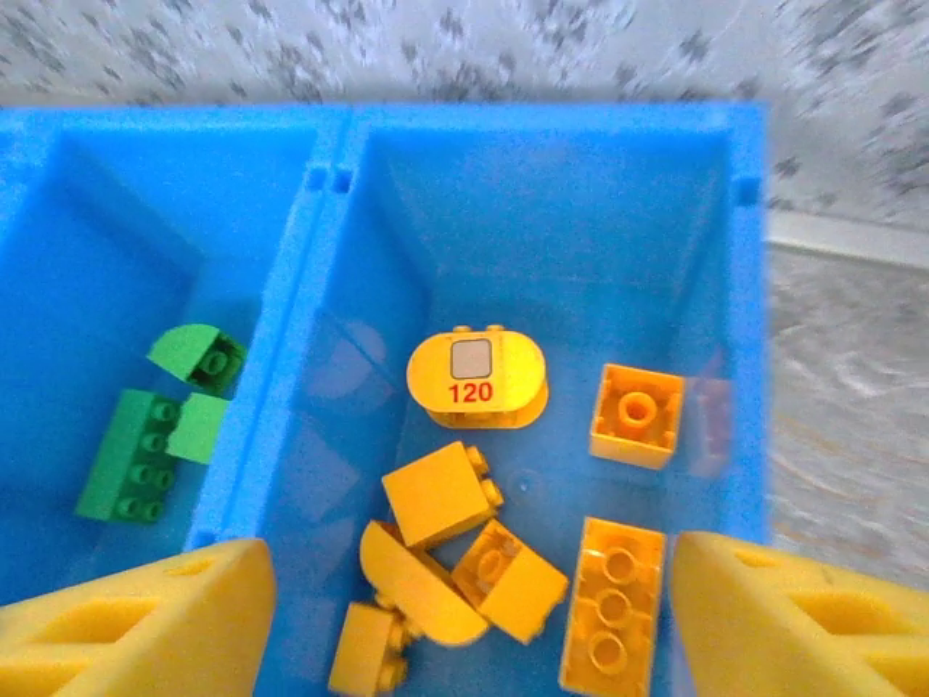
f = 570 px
### Could you work out the full three-part move from my fingertips to the orange-yellow lego at (x=607, y=652)?
2.1 inches right, 4.9 inches down and 3.0 inches forward to get there.

### For alignment with the green brick at (x=131, y=479), would you move the gripper left or right?
From what I can see, left.

### What's the approach-axis offset to the green brick at (x=131, y=479) from the fingertips?
6.1 inches from the fingertips.

